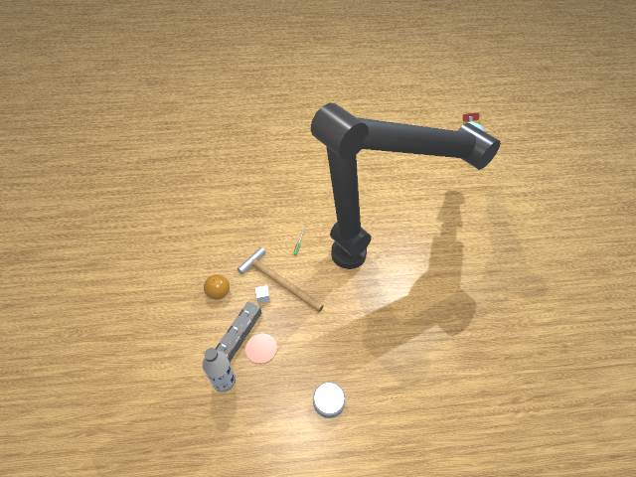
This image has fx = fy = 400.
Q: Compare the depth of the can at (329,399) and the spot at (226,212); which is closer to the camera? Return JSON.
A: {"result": "can at (329,399)"}
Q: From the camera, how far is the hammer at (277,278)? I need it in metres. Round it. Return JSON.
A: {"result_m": 1.3}
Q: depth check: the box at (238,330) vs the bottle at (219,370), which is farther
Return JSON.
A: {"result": "box"}
